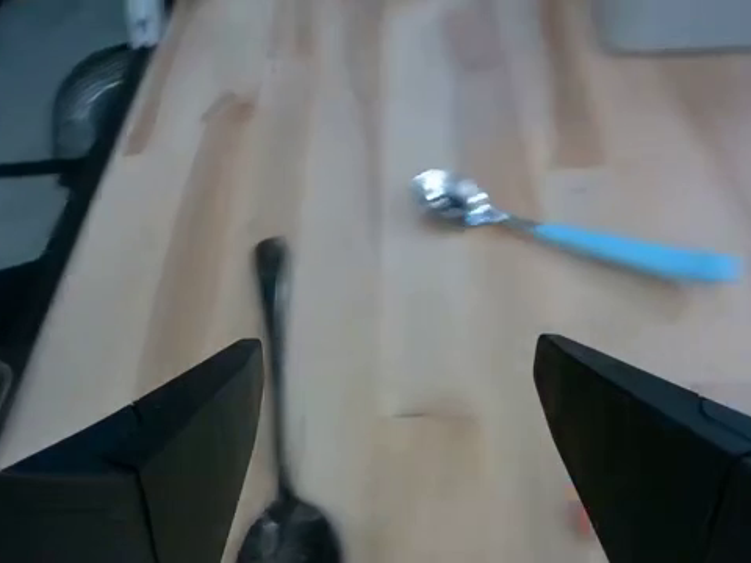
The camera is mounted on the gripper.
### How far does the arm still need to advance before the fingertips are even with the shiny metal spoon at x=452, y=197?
17.7 cm

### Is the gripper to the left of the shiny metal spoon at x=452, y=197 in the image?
Yep

